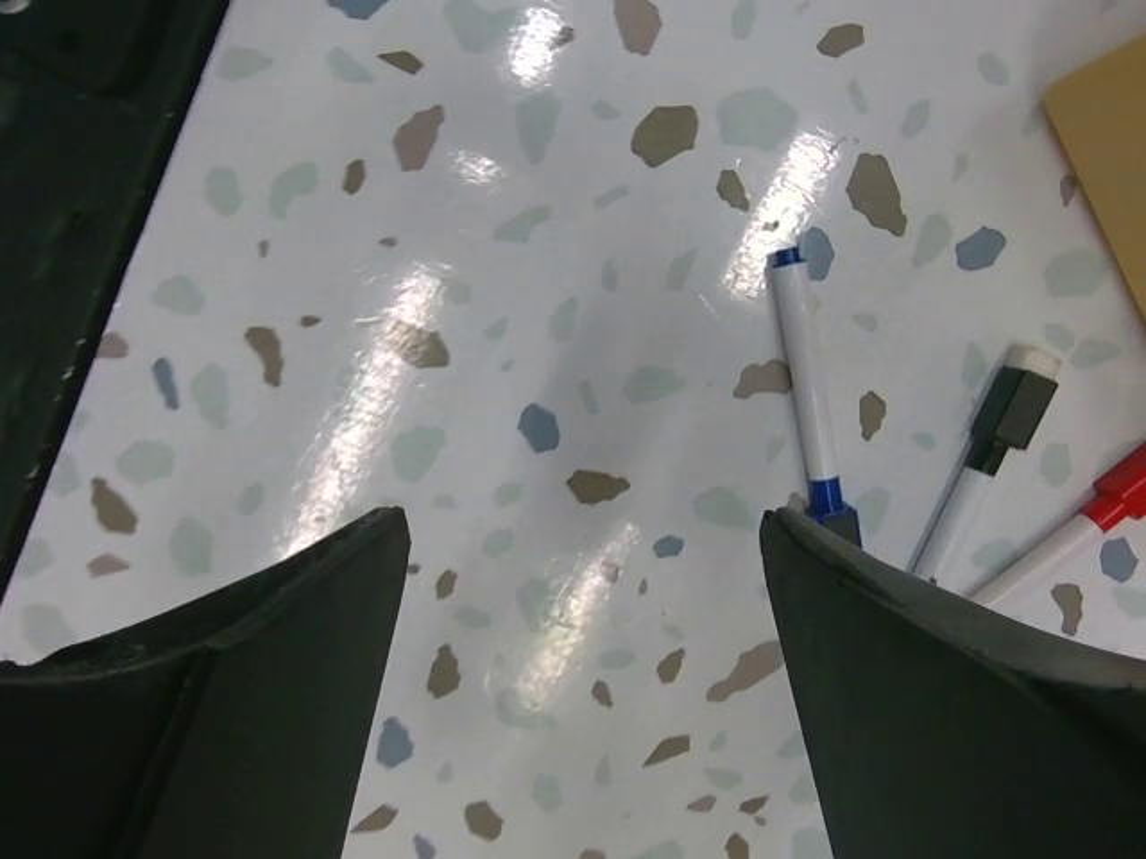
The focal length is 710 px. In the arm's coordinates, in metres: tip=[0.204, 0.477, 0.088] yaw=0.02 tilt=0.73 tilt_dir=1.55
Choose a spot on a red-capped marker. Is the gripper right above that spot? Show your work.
Red-capped marker: at (1120, 491)
Where the gripper would land: (575, 461)
Gap right in the picture ~ 0.170 m
Gap up in the picture ~ -0.008 m
Picture right, in the arm's axes = (cos(yaw), sin(yaw)) = (cos(0.02), sin(0.02)) = (1.000, 0.020)
Picture up, in the arm's axes = (-sin(yaw), cos(yaw)) = (-0.020, 1.000)
Move = gap right * picture right + gap up * picture up = 0.170 * (1.000, 0.020) + (-0.008) * (-0.020, 1.000) = (0.170, -0.005) m
Goal = tip + move = (0.204, 0.477) + (0.170, -0.005) = (0.374, 0.472) m
Distance to move = sqrt(0.170**2 + (-0.005)**2) = 0.170 m
Lined up (within 0.02 m)? 0.170 >= 0.02, so no
